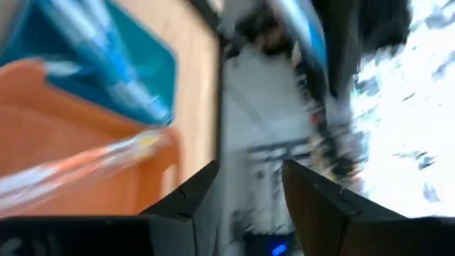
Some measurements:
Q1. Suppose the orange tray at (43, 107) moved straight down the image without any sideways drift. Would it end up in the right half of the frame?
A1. no

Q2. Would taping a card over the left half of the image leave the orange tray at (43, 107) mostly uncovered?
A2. no

